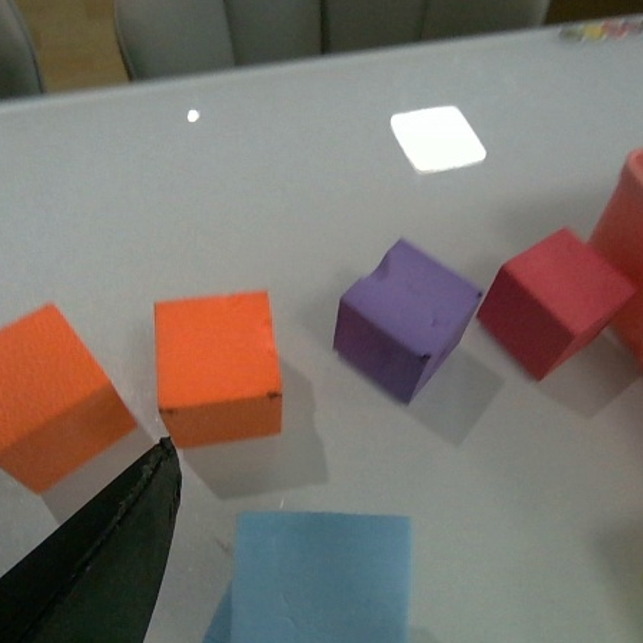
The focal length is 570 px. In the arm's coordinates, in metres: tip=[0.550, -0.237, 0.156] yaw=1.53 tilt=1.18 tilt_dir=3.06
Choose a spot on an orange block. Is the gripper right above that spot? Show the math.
Orange block: pixel (219, 368)
Where the gripper would land: (330, 574)
Offset right in the image ≈ -0.051 m
Offset up in the image ≈ 0.103 m
Image right, in the arm's axes = (cos(yaw), sin(yaw)) = (cos(1.53), sin(1.53)) = (0.041, 0.999)
Image up, in the arm's axes = (-sin(yaw), cos(yaw)) = (-0.999, 0.041)
Move = offset right × image right + offset up × image up = -0.051 × (0.041, 0.999) + 0.103 × (-0.999, 0.041) = (-0.105, -0.047) m
New position = tip + move = (0.550, -0.237) + (-0.105, -0.047) = (0.445, -0.284) m
Length of the move = √((-0.105)² + (-0.047)²) = 0.115 m
Lined up (within 0.02 m)? 0.115 ≥ 0.02, so no
